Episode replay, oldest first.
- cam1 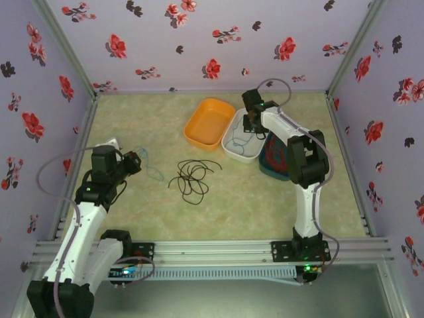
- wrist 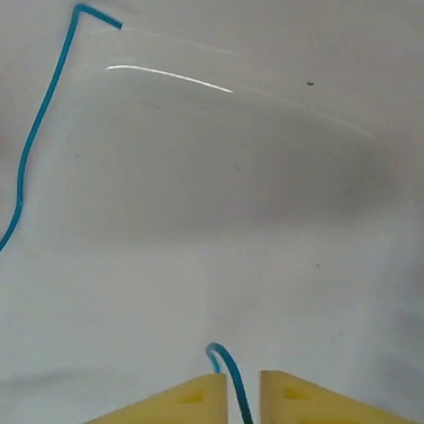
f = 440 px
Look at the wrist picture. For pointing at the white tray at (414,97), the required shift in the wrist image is up.
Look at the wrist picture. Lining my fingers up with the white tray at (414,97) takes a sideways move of 1.8 inches to the right.
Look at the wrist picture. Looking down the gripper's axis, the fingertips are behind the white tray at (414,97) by 1.9 inches.
